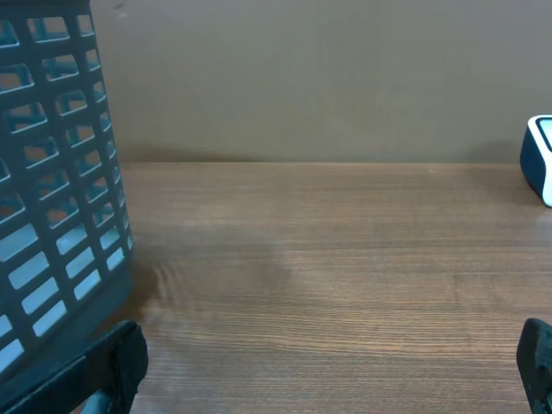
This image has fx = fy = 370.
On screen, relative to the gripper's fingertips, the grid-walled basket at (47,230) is higher.
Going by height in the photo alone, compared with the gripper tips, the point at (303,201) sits higher.
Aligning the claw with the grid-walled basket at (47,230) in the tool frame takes 0.191 metres left and 0.051 metres down.
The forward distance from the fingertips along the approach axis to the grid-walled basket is 0.145 metres.
